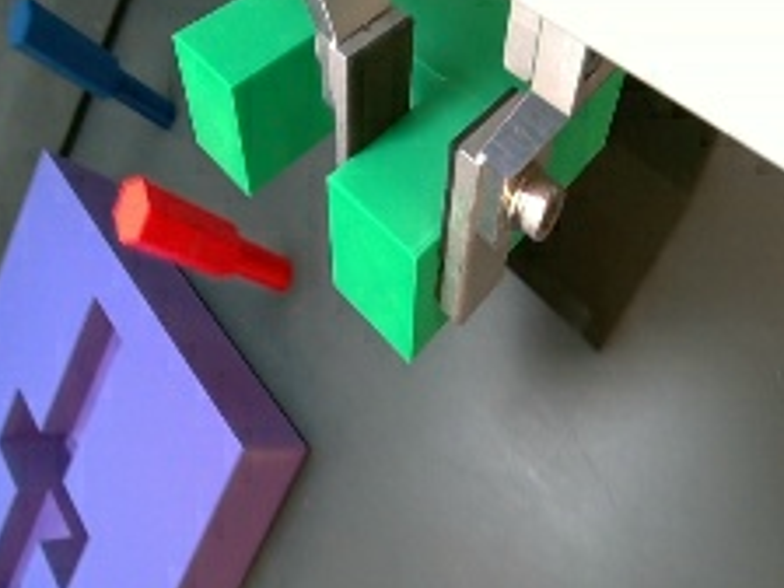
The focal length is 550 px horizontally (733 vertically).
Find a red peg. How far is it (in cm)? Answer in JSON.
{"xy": [155, 218], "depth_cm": 22.9}
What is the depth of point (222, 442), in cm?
25.6
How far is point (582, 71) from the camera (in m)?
0.097
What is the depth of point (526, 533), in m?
0.238
